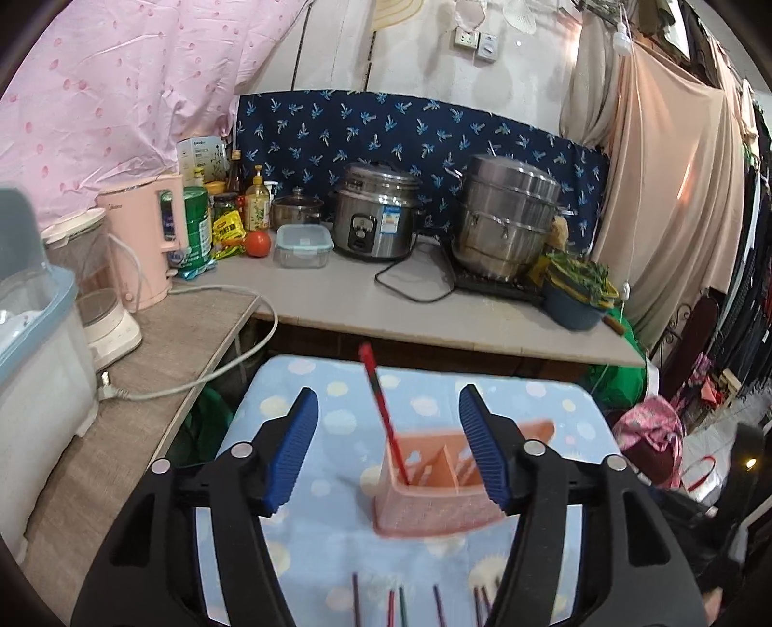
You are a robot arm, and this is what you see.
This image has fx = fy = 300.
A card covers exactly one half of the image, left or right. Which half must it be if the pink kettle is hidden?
Left.
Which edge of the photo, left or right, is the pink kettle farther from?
Right.
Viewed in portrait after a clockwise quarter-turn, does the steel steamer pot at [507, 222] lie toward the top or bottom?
Bottom.
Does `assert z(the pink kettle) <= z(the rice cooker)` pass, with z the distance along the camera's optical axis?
Yes.
